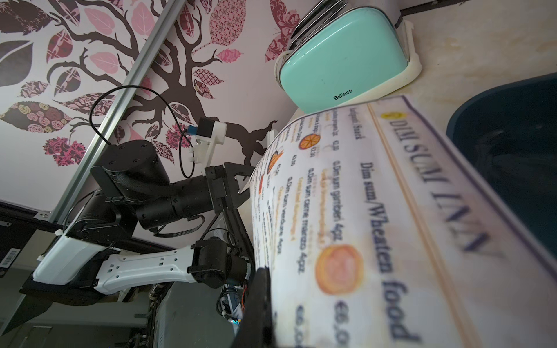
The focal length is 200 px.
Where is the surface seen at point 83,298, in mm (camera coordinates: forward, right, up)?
(386, -372, -243)

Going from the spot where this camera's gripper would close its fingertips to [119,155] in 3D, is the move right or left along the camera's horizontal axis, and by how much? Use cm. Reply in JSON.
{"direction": "left", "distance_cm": 19.1}

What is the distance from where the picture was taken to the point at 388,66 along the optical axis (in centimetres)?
38.2

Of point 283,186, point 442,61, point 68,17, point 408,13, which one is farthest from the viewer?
point 408,13

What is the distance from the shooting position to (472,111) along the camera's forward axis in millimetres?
248

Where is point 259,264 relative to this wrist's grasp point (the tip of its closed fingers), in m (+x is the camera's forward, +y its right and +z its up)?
(0.000, -0.006, 0.006)

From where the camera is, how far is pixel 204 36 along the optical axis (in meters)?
0.56

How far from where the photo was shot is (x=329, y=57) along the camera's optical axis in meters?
0.39

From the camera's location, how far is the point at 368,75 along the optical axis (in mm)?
404

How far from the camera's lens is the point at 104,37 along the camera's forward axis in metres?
0.48

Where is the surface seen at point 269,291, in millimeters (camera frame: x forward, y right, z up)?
(77, -1, -46)

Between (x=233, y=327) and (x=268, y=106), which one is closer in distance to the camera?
(x=233, y=327)

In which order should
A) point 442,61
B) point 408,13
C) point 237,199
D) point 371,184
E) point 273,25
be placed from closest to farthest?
point 371,184, point 237,199, point 442,61, point 408,13, point 273,25

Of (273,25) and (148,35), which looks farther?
(273,25)

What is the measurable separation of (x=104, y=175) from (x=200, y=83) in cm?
44.1

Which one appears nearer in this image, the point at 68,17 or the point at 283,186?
the point at 283,186

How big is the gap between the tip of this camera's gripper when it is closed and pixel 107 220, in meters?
0.29

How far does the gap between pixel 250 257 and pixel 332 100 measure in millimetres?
436

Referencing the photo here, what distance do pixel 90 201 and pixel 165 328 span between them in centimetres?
63.8

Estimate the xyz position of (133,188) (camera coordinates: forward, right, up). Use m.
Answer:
(0.242, -0.171, -0.024)

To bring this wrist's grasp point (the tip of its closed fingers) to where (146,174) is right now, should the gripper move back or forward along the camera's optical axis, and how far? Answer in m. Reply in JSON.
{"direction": "forward", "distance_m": 0.149}

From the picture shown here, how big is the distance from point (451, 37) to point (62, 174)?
99.5 centimetres

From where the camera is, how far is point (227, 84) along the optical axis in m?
0.63

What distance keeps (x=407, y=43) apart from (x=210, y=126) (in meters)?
0.43

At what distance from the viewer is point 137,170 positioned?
0.770ft

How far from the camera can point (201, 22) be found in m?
0.55
